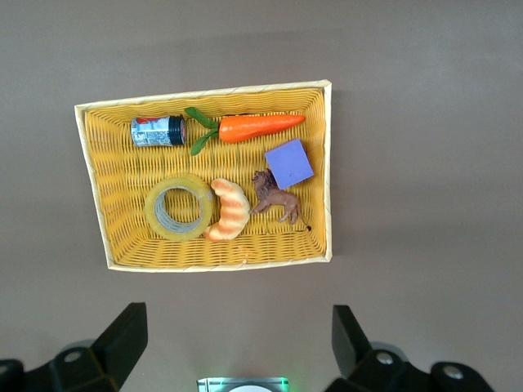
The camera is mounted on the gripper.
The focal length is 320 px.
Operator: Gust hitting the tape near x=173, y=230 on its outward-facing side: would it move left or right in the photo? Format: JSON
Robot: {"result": "right"}
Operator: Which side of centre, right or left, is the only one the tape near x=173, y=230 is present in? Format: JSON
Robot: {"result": "left"}
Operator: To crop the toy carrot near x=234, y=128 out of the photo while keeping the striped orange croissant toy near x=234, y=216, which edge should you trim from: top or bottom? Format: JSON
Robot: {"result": "top"}
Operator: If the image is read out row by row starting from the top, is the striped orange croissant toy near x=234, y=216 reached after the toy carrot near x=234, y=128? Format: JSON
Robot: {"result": "yes"}
